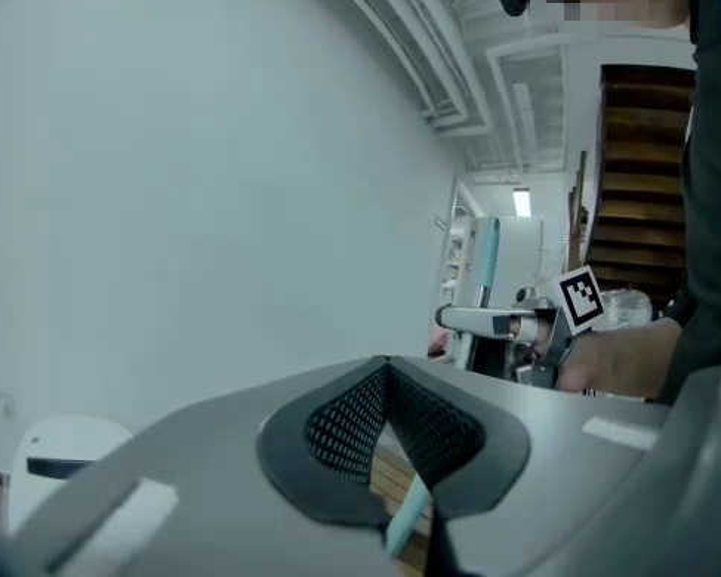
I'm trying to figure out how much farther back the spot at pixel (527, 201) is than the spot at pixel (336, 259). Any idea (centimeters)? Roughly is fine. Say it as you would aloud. One hundred fourteen centimetres
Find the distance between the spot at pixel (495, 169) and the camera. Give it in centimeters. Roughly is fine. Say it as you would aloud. Two hundred one centimetres
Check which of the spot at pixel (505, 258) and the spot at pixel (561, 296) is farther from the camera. The spot at pixel (505, 258)
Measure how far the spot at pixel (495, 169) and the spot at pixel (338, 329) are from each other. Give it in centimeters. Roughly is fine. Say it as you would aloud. Two hundred thirty-eight centimetres
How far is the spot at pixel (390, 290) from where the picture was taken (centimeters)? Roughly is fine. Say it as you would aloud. One hundred forty-seven centimetres
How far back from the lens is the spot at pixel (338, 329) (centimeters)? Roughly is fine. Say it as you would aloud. One hundred nineteen centimetres
